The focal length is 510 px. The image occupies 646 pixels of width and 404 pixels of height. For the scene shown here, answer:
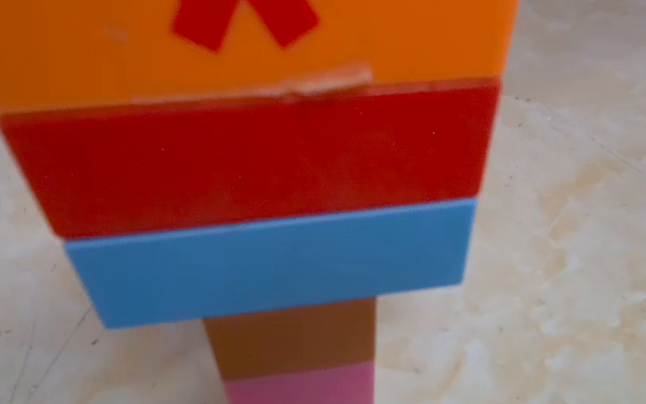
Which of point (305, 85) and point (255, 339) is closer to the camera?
point (305, 85)

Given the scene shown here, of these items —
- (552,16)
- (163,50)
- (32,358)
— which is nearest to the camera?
(163,50)

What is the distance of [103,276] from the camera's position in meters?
0.079

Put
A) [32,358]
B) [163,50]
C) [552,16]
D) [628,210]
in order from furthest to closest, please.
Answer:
[552,16] → [628,210] → [32,358] → [163,50]

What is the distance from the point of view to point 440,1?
57mm

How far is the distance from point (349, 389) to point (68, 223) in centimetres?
6.4

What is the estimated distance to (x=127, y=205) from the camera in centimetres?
7.1

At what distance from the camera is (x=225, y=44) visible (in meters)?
0.058

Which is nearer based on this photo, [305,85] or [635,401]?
[305,85]

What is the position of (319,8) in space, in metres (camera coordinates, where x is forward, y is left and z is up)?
(0.057, 0.000, 0.020)

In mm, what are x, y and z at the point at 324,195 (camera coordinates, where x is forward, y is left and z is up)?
(73, -1, 1)

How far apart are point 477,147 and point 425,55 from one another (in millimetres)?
16

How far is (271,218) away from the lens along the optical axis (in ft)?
0.245

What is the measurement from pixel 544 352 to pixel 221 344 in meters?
0.098

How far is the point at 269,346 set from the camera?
0.314 feet

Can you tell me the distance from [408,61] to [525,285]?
0.123m

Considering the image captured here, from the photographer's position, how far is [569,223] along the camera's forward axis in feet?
0.602

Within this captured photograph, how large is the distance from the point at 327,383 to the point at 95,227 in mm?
56

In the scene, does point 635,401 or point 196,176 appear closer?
point 196,176

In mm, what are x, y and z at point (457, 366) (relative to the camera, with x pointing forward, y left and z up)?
(143, -39, -44)

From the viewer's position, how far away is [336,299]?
88 millimetres

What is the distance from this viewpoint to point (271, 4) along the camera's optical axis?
5.6cm
